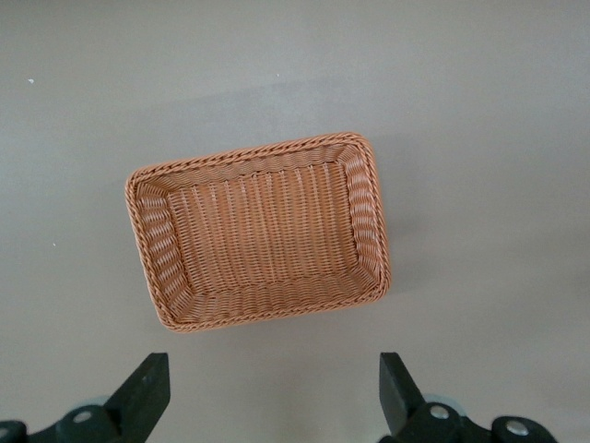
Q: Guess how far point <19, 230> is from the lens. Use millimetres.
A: about 552 mm
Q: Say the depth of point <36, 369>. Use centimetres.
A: about 58.9 cm
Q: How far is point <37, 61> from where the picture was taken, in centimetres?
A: about 51.4 cm
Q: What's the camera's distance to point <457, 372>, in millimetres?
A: about 596 mm
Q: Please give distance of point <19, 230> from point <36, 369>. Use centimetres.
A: about 23.5 cm
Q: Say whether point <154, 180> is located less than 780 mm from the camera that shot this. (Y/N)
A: Y
